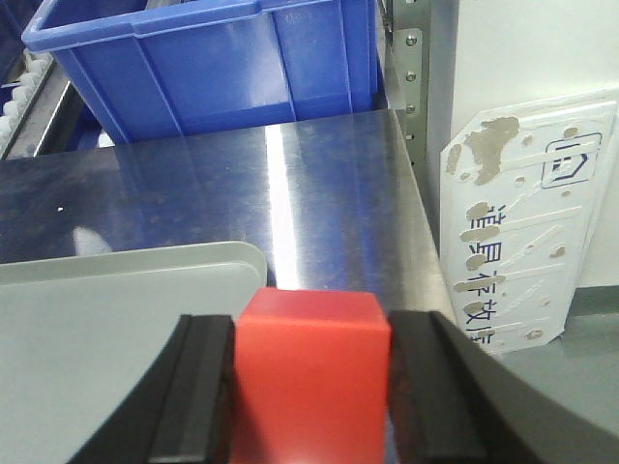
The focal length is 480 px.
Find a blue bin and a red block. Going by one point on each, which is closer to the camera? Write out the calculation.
Blue bin: pixel (196, 67), depth: about 49.2 cm
Red block: pixel (312, 348), depth: about 10.1 cm
Depths: 10.1 < 49.2
Closer to the camera: red block
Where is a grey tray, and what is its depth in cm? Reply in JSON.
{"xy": [87, 321], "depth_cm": 36.2}
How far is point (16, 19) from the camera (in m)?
0.746
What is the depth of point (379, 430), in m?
0.104
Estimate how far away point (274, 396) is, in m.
0.102
